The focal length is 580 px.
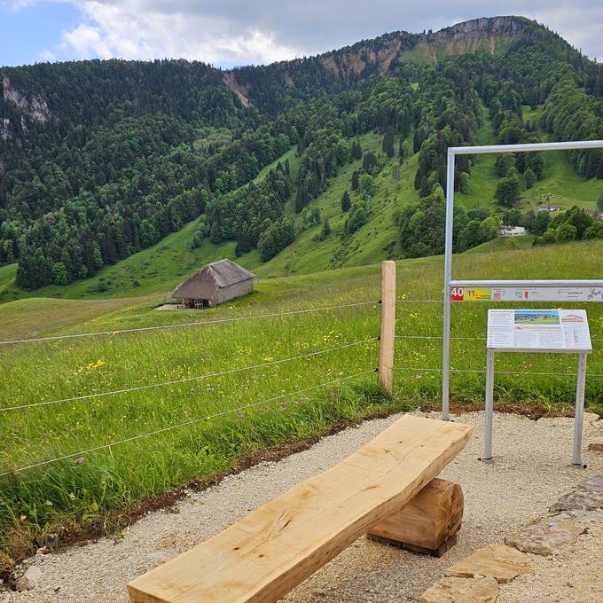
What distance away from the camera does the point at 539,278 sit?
40.0ft

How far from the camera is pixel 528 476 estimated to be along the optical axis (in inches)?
224

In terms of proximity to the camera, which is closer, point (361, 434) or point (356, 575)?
point (356, 575)

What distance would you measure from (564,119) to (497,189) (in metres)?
17.9

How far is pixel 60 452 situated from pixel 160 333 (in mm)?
7258

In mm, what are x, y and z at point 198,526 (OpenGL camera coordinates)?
(-865, -1883, -4844)

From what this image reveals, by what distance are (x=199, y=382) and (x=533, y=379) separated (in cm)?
467

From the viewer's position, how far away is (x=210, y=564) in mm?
2877

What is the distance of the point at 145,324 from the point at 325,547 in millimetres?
33538

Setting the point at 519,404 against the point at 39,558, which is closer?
the point at 39,558

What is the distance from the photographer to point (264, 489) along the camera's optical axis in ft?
18.1

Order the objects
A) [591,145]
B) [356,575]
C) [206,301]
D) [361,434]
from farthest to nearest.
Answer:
[206,301] > [361,434] > [591,145] > [356,575]

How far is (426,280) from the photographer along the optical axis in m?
18.7

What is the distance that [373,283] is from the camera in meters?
30.0

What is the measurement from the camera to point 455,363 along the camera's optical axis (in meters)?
8.80

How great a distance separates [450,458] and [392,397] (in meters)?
3.40

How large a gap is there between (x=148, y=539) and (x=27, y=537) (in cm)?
94

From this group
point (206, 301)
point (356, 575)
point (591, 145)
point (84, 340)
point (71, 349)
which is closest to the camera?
point (356, 575)

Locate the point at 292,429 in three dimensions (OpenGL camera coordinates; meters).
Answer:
(-0.11, -1.50, -6.76)

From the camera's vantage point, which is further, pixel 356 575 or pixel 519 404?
pixel 519 404

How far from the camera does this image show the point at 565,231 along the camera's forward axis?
8.91m

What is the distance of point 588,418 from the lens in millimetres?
7113

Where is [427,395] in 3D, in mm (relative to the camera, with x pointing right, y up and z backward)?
(1760, -1316, -8055)
